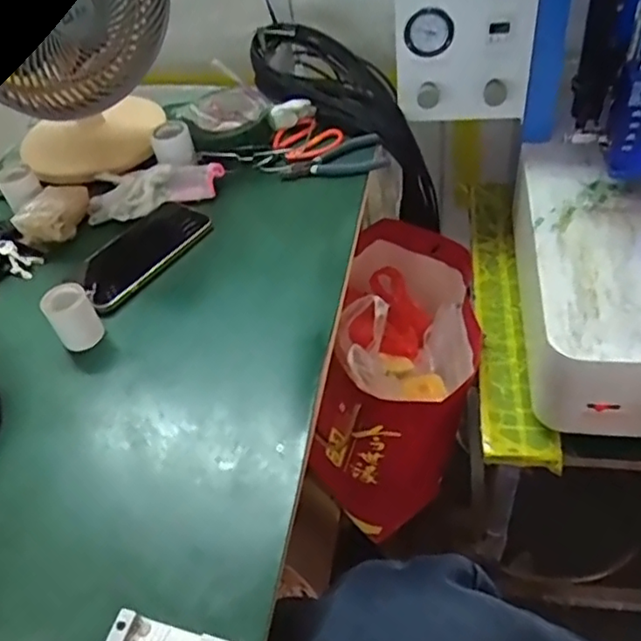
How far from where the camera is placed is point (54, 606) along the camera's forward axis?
434 millimetres

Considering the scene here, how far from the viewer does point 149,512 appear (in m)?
0.471

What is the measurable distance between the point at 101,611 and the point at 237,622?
0.099m

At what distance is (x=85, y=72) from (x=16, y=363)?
1.123 ft

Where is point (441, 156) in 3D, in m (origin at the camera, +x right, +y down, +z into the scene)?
(0.214, -0.289, 1.108)

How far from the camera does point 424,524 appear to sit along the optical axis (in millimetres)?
1126

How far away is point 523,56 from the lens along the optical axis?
2.451 feet

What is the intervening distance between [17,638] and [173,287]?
333 millimetres

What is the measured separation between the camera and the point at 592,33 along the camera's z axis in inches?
24.58

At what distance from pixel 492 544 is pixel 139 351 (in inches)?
21.99

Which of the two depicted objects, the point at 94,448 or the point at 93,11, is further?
the point at 93,11

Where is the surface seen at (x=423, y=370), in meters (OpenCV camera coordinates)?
(0.133, 0.065, 0.814)

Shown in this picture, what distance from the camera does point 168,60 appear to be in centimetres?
104.1

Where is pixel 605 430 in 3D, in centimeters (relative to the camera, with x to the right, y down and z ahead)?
(29.8, 11.5, 65.5)

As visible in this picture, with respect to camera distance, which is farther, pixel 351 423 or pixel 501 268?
pixel 501 268

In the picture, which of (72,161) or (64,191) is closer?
(64,191)

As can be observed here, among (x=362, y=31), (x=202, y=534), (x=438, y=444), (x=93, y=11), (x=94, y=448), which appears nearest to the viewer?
(x=202, y=534)

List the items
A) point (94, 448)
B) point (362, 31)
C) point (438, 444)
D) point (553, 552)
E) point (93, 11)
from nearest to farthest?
point (94, 448) < point (93, 11) < point (438, 444) < point (362, 31) < point (553, 552)

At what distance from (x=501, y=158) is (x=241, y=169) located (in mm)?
472

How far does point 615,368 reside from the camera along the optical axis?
567mm

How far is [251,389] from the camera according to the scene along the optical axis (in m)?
0.527

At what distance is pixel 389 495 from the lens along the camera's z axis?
0.809m

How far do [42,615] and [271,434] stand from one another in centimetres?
19.9
